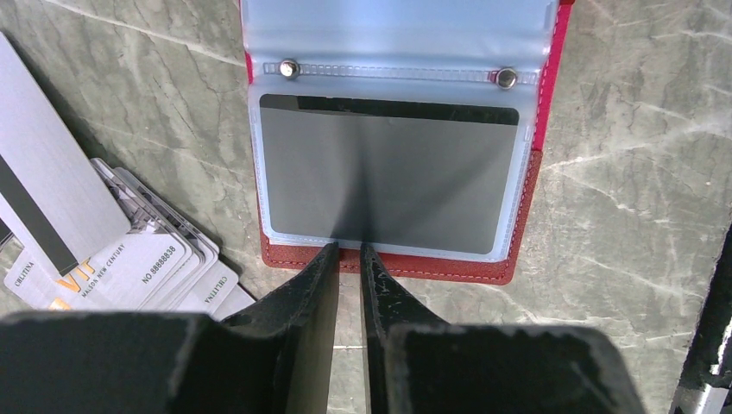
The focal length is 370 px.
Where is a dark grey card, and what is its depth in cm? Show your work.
Pixel: (388, 168)
Edge pixels: (265, 166), (505, 181)
Apparent span = √((505 − 265)² + (181 − 166)²) = 240 px
Real span ≈ 8.4 cm
Depth = focal length × real span / apparent span = 370 × 8.4 / 240 = 12.9 cm
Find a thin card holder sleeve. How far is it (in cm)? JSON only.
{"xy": [351, 58], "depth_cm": 12.0}
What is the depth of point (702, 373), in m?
0.164
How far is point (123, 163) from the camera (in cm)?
15.2
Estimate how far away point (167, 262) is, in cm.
15.5
